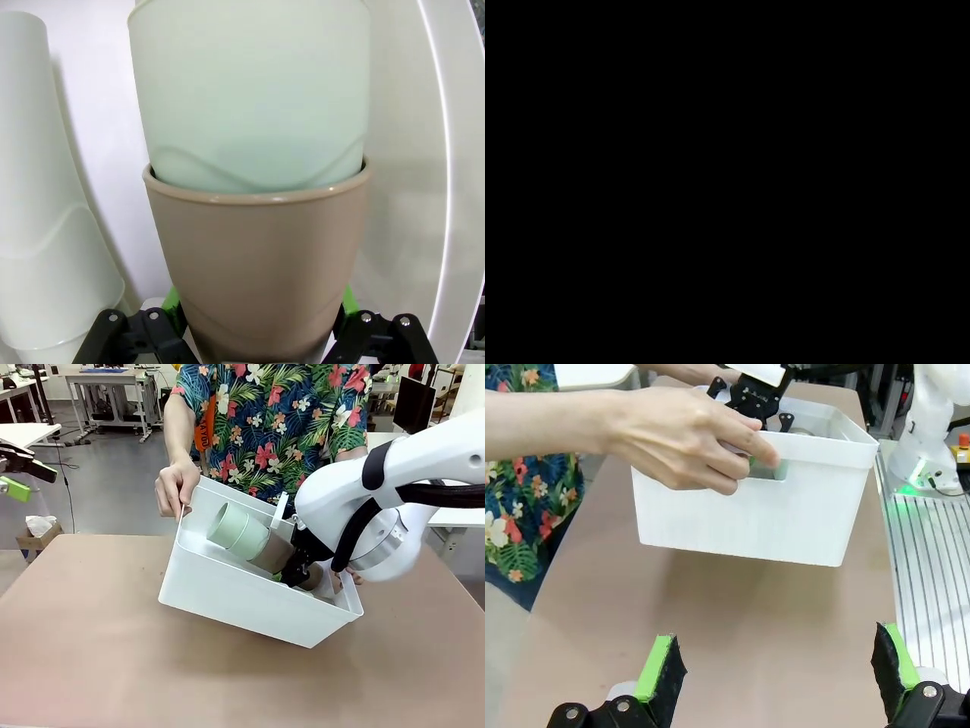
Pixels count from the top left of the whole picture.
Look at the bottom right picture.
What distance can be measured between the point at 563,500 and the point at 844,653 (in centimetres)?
61.1

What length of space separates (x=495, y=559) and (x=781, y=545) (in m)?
0.533

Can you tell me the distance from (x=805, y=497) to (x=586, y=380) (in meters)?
0.999

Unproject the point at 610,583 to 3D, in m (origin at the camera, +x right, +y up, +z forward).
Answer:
(-0.196, -0.064, 0.575)

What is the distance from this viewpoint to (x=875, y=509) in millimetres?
657

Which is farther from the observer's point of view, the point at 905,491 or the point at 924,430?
the point at 905,491

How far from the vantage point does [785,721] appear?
1.436 feet

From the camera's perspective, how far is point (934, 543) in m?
0.772

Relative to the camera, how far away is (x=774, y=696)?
1.509 feet

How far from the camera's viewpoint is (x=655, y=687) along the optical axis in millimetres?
103

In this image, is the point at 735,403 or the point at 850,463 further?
the point at 735,403

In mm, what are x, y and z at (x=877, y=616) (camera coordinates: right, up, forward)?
(237, -113, 524)

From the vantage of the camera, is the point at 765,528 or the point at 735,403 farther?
the point at 735,403

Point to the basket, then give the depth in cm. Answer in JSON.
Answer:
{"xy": [760, 502], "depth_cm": 39.2}

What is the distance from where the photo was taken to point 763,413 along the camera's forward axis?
505 millimetres

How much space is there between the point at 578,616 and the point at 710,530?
0.937 ft

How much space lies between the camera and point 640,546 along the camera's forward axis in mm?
621

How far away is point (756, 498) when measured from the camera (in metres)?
0.388
